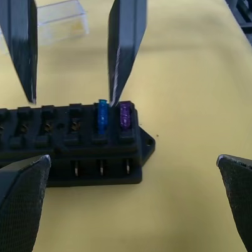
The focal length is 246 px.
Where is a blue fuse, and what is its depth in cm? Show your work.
Pixel: (103, 116)
Edges: (102, 99), (102, 134)
Size in pixels = 134 − 99 = 35 px
Physical size ≈ 2.0 cm
Depth = focal length × physical size ÷ size in pixels = 246 × 2.0 ÷ 35 = 14.1 cm
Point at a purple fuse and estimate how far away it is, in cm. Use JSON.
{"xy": [125, 115], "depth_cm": 13.7}
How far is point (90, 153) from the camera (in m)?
0.133
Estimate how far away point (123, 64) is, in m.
0.118
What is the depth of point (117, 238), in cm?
12.3
